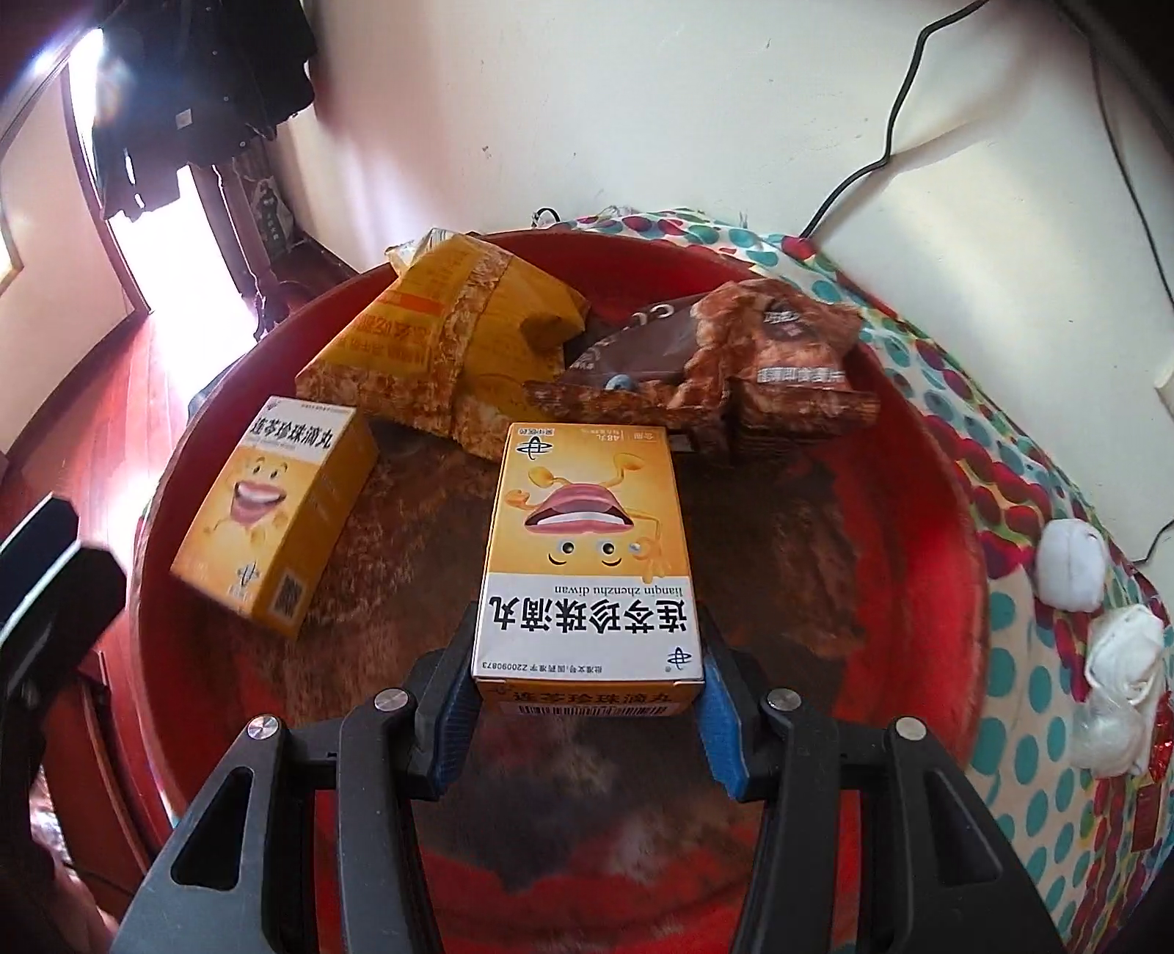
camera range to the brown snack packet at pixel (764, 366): 0.124 m
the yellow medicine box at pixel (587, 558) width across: 0.050 m
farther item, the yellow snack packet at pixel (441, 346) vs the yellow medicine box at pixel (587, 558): The yellow snack packet
